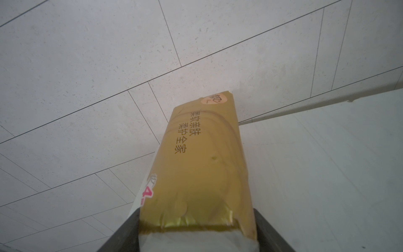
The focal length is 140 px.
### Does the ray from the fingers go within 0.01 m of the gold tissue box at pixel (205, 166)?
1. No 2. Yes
1

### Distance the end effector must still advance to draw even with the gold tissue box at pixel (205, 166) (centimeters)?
1.1 cm

